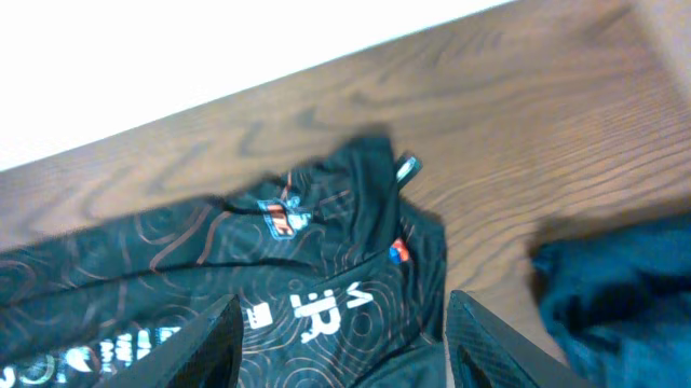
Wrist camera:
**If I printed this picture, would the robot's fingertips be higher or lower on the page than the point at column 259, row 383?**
higher

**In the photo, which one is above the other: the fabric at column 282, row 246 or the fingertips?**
the fabric at column 282, row 246

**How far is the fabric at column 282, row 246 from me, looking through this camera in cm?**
roughly 44.1cm

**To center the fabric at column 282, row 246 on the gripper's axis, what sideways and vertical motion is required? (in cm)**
7.7cm to the left, 17.4cm down

